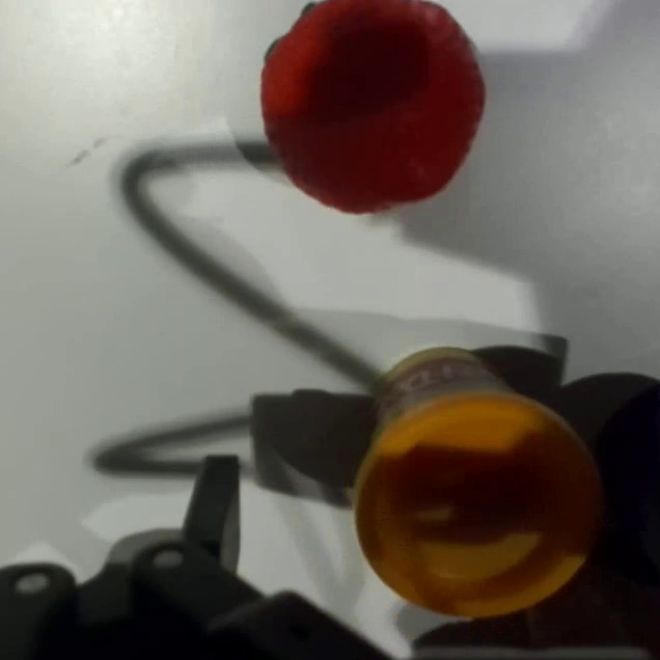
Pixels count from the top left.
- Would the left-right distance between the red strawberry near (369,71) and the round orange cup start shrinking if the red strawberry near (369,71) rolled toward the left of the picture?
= no
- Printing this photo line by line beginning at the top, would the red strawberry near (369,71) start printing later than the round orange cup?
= no
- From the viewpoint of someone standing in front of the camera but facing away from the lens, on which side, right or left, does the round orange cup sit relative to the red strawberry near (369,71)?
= right
